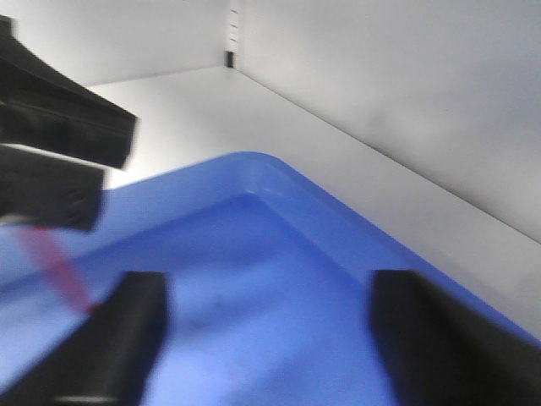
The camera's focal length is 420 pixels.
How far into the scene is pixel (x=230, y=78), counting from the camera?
0.59 metres.
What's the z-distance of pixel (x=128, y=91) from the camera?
0.52 metres.
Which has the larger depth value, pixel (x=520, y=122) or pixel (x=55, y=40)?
Pixel (x=55, y=40).
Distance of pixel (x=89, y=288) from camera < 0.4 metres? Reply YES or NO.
YES.
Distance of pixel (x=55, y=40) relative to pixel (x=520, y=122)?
0.49 metres.
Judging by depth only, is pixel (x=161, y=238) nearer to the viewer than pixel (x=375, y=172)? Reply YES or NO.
YES.
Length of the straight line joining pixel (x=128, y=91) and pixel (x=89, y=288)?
0.33 metres.
